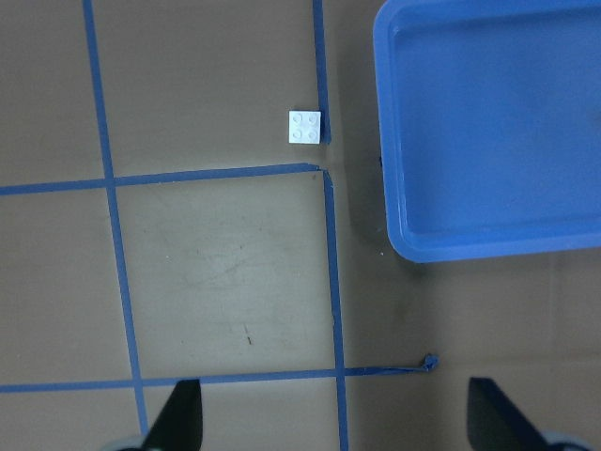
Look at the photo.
Q: how far are the fingertips from the blue tray at 489,84?
15.7 inches
